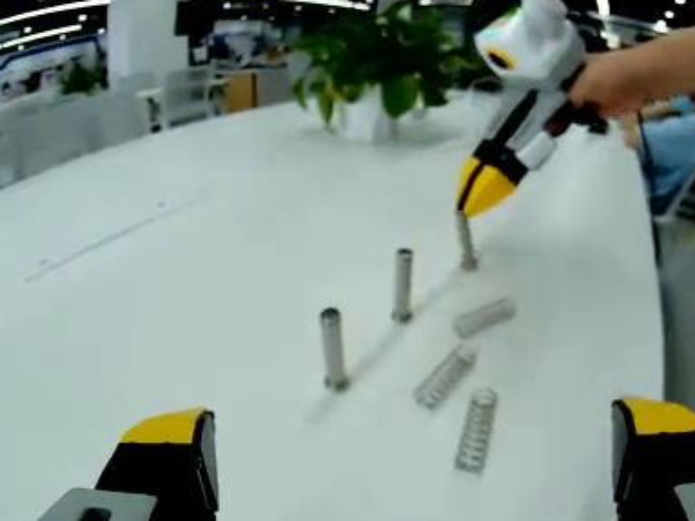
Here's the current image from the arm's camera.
- does the springs at x=476, y=429 sit closer to the lens than point x=536, y=68 does
- yep
- Checking: how far is point x=285, y=405 from my camera right now, in cm?
- 22.5 cm
- What's the depth of point x=233, y=120 in this frame, in cm?
- 106.3 cm
- What's the camera's distance to point x=610, y=22, in cm?
- 370.4 cm
- Tell which is farther away: point x=518, y=204 or point x=325, y=267.
- point x=518, y=204
